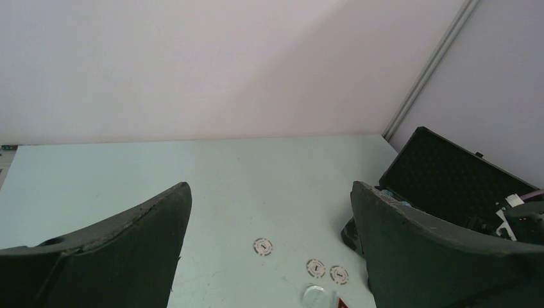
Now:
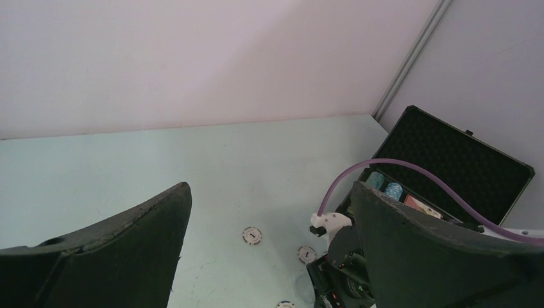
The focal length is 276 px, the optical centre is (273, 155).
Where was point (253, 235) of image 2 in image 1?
[264, 247]
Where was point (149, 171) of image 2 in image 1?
[167, 180]
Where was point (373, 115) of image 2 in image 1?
[383, 135]
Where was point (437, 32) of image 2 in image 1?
[447, 57]
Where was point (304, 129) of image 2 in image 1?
[315, 146]
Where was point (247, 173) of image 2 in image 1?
[259, 186]
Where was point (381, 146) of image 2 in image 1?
[391, 165]
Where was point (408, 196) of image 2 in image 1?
hidden
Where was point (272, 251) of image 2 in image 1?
[282, 263]
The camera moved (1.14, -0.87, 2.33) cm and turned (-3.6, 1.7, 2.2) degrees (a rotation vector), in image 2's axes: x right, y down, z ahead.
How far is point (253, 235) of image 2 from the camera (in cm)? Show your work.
Same point in image 1: (264, 247)
Lens distortion: small
Without the rotation = (264, 247) rotated by (3.6, -1.7, -2.2) degrees = (259, 229)
Disparity in x = 259 - 253 = 6 px, too small to triangulate
Depth by eye ≈ 57.0 cm
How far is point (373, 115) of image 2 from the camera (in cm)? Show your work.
Same point in image 1: (383, 135)
Lens distortion: small
Without the rotation = (383, 135) rotated by (3.6, -1.7, -2.2) degrees = (373, 114)
Disparity in y = 114 - 115 = -1 px, too small to triangulate
Depth by eye ≈ 106.7 cm
